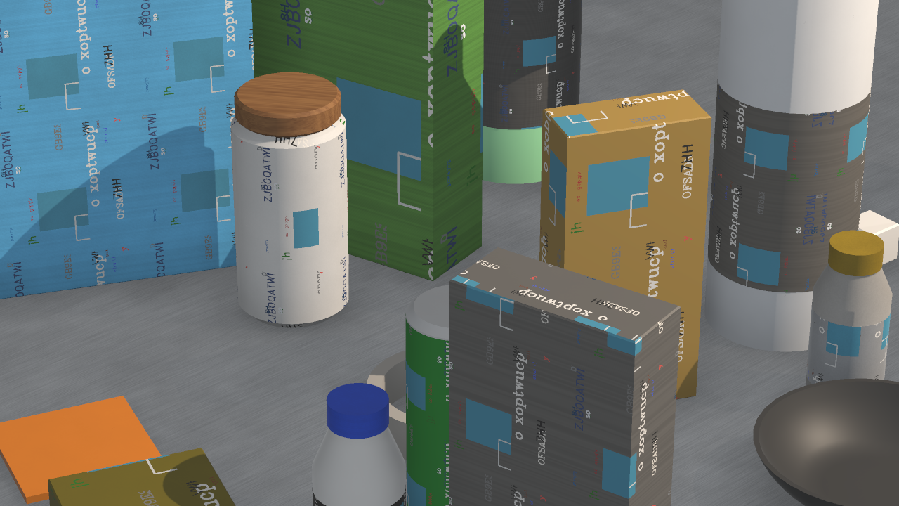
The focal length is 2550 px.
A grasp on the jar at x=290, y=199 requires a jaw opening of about 0.07m.
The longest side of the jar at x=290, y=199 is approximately 0.15m.
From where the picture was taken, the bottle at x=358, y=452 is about 1.22m away.
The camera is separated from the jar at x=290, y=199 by 1.49m.
